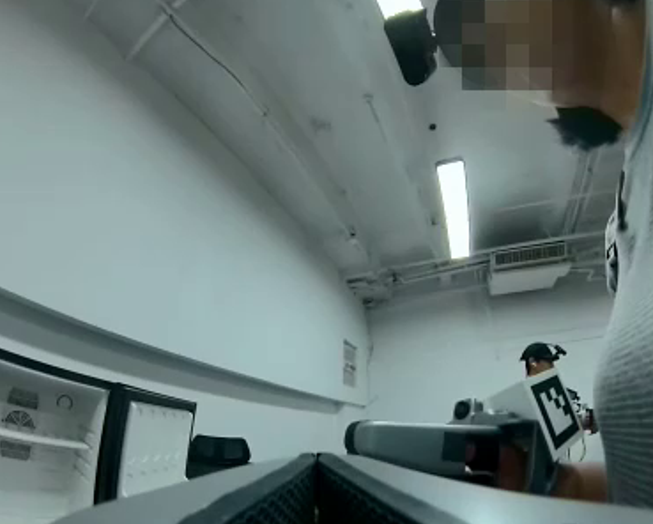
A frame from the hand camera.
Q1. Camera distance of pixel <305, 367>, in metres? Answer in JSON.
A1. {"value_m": 2.293}

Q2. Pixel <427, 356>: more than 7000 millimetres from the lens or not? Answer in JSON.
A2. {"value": false}

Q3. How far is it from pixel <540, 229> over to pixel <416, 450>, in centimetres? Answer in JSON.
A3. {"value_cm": 395.9}

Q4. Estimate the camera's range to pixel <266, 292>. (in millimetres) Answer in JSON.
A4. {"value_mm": 2075}

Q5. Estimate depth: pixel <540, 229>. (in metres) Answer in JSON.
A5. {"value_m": 3.015}

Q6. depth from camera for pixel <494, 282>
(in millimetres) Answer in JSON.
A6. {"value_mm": 3085}

